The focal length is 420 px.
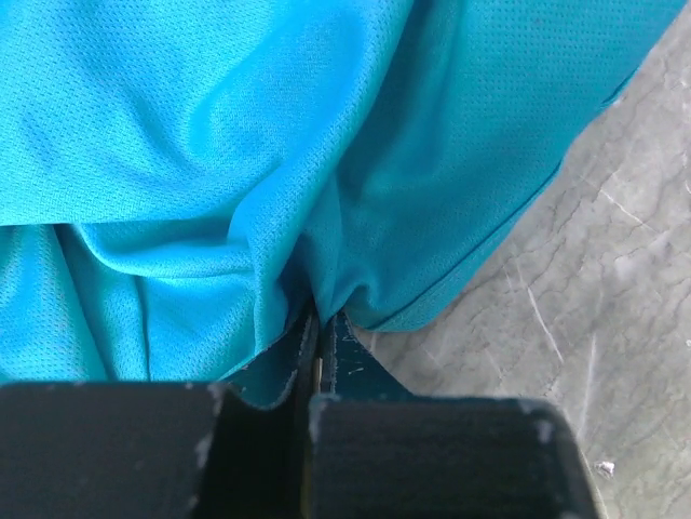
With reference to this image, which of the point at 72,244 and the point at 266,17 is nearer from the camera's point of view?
the point at 266,17

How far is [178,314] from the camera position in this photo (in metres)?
0.145

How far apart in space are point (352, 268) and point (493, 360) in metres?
0.067

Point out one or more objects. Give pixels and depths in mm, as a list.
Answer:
- teal t-shirt [216,161]: 124 mm

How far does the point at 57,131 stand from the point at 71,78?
0.050 feet

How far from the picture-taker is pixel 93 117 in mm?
119

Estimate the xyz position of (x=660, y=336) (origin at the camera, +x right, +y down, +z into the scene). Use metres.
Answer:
(0.117, 0.028, 0.155)

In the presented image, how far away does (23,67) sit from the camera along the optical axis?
11.5 centimetres

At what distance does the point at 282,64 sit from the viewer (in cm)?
12.2

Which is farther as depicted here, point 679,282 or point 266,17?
point 679,282

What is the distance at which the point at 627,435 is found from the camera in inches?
6.33

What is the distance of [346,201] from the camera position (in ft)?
0.435

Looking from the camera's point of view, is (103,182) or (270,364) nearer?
(270,364)

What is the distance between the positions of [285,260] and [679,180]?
5.52 inches

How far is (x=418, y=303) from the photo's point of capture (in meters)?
0.143

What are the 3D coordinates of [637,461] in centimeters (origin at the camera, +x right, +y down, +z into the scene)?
(11.4, 7.7, 16.2)

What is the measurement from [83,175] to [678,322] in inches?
8.14

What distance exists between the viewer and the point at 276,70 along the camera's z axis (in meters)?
0.122
